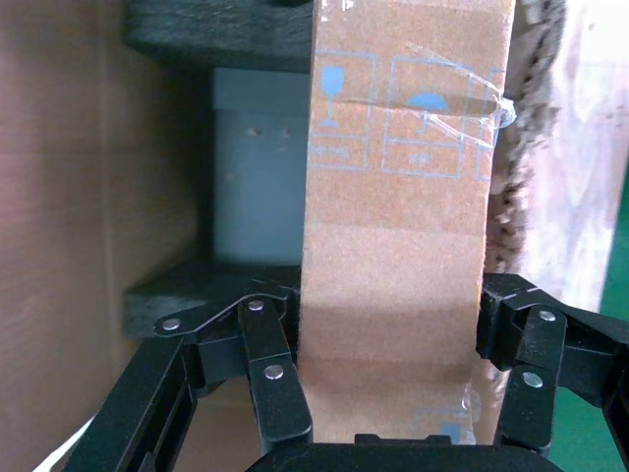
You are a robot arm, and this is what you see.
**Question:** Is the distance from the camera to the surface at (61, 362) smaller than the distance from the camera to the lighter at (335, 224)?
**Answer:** Not in this picture

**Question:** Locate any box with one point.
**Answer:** (399, 217)

